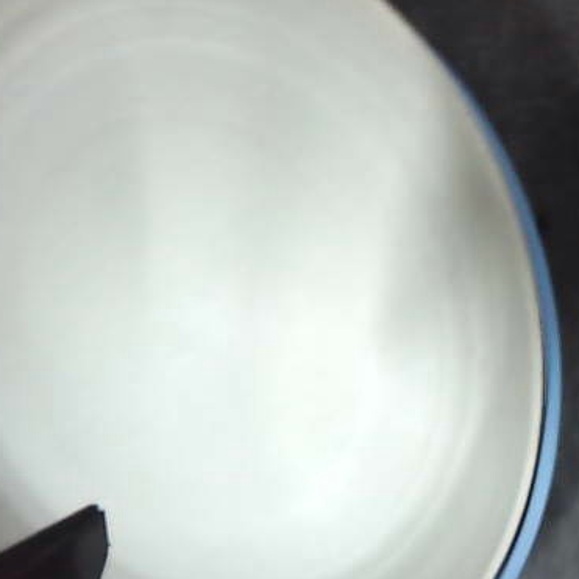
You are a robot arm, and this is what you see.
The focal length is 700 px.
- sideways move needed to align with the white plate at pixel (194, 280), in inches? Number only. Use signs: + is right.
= -2.0
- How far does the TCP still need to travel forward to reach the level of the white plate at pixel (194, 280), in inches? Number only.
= 3.7
